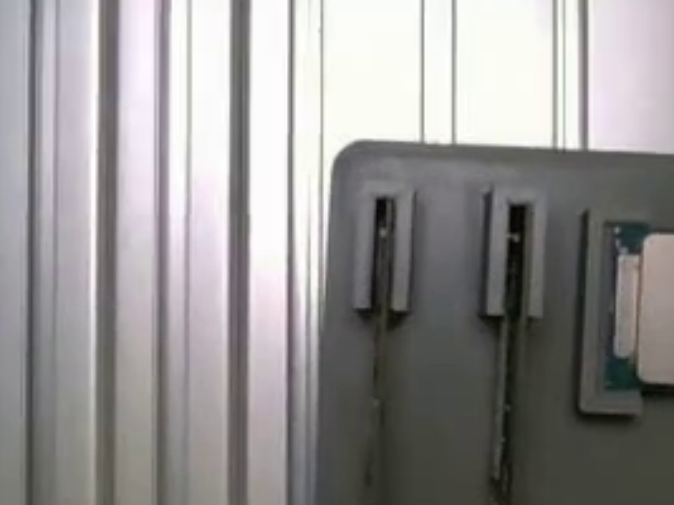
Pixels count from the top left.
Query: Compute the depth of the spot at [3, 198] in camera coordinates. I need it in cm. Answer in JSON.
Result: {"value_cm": 30.3}
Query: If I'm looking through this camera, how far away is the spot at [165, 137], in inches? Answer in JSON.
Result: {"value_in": 11.9}
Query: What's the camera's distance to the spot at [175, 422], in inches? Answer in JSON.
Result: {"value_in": 11.7}
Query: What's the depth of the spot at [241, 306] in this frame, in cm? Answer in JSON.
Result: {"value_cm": 29.8}
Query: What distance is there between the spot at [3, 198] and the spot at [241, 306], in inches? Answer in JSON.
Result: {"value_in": 3.1}
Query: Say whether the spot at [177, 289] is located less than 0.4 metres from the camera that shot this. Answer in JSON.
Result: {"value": true}
